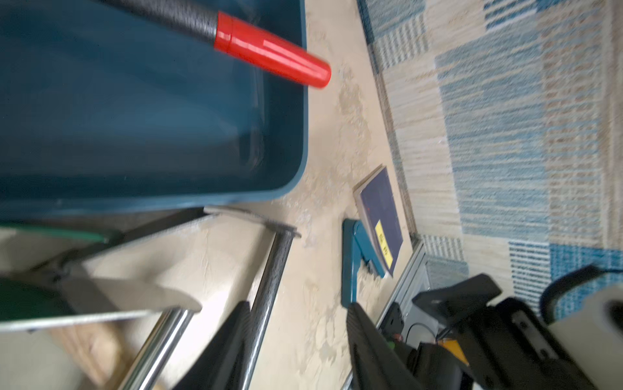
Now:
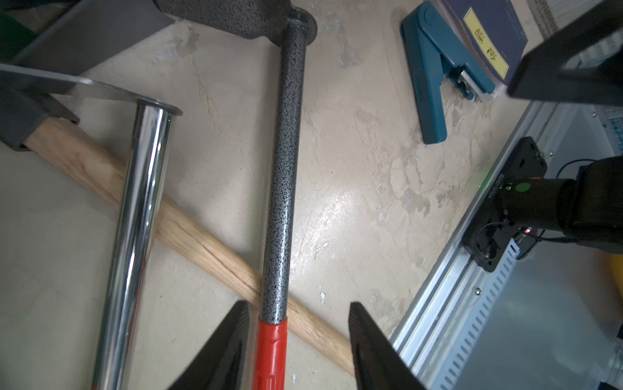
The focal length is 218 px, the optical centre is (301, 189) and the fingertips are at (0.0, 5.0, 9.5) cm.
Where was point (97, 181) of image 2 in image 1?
[97, 361]
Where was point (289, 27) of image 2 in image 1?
[284, 235]
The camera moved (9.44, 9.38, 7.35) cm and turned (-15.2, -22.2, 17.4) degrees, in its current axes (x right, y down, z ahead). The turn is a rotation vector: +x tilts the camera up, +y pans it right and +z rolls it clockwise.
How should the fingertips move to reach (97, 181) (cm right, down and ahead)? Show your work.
In image 1: (97, 361)
Lens distortion: small
With the camera's turn undone = (97, 361) rotated by (15.2, 22.2, -17.4) degrees = (266, 287)
Parallax in x = 266 − 97 = 169 px
Pixels from centre = 266 − 301 = -35 px
Depth = (focal length × move right − pixels from centre × move ahead) ÷ parallax = (218 × 9.44 − (-35) × 7.35) ÷ 169 = (2057.92 − (-257.25)) ÷ 169 = 2315.17 ÷ 169 = 13.7 cm
Right of the camera = (x − centre x) × depth ÷ focal length = (97 − 301) × 13.7 ÷ 218 = -12.8 cm
Down from the camera = (y − centre y) × depth ÷ focal length = (181 − 189) × 13.7 ÷ 218 = -0.5 cm
Offset = (right, down, depth) − fingertips = (-12.8, -0.5, 13.7) − (0.0, 5.0, 9.5) = (-12.8, -5.5, 4.2) cm
Is that point where the fingertips would close? no
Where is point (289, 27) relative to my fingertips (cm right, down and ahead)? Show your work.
In image 1: (284, 235)
Lens distortion: small, but non-square pixels can throw off triangulation
Depth by eye ≈ 18.4 cm
Right of the camera ≈ -1.0 cm
Down from the camera ≈ -12.8 cm
Offset = (right, down, depth) − fingertips = (-1.0, -12.8, 18.4) − (0.0, 5.0, 9.5) = (-1.0, -17.8, 8.9) cm
Is that point where the fingertips would close? no
